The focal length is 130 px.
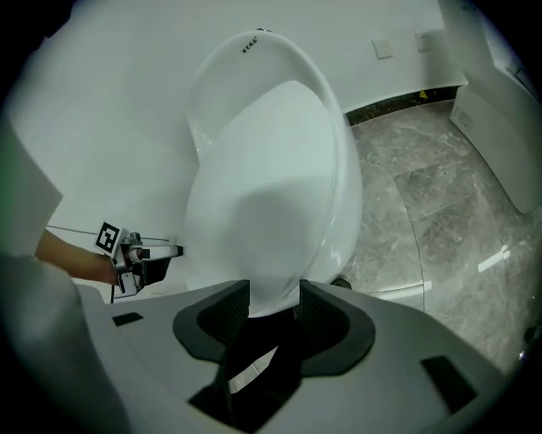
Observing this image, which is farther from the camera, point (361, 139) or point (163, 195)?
point (163, 195)

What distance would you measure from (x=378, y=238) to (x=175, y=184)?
1.085 meters

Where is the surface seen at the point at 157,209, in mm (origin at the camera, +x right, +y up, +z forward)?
(-637, 42, 573)

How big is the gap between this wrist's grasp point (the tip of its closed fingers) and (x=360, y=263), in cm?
44.5

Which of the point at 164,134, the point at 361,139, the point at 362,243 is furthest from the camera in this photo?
the point at 164,134

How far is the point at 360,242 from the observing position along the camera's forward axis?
1.352ft

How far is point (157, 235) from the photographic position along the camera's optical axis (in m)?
0.541

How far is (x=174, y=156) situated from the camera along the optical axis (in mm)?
710

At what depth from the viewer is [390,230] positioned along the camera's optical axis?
353mm

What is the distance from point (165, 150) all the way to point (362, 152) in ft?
3.878

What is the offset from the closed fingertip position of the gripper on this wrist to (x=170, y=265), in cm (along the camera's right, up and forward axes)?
(-53.9, -20.9, 45.1)

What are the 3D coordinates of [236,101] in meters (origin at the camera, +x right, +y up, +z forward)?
(-0.093, 0.308, 0.263)

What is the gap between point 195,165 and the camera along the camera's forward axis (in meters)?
0.839

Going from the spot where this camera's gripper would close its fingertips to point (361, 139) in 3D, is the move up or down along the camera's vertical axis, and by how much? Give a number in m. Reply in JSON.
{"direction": "up", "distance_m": 0.449}

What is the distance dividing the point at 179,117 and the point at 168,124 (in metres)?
0.102

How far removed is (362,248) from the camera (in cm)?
40.0

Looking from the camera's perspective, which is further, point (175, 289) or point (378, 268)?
point (175, 289)

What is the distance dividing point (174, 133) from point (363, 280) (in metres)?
1.226

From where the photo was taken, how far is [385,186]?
398 millimetres

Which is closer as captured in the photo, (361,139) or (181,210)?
(361,139)

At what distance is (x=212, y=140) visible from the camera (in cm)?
34.4

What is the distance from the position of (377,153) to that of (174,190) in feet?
3.672

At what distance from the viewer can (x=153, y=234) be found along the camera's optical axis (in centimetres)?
52.8

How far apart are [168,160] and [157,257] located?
2.702 feet

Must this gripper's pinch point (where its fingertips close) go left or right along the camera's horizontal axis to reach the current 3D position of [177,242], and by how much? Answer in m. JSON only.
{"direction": "left", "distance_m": 0.530}

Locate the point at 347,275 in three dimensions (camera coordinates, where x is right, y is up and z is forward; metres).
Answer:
(0.278, -0.215, 0.404)

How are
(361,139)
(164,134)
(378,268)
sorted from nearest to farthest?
1. (378,268)
2. (361,139)
3. (164,134)
